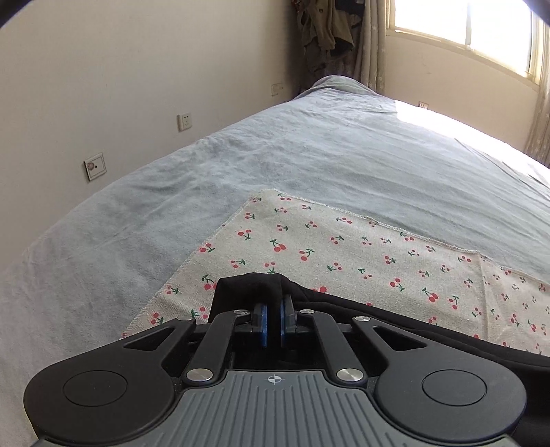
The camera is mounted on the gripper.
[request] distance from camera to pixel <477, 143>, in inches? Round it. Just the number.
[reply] 24
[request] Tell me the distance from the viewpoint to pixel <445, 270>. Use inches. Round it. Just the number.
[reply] 9
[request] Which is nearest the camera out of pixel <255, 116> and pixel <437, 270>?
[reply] pixel <437, 270>
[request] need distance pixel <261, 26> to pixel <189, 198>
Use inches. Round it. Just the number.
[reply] 62
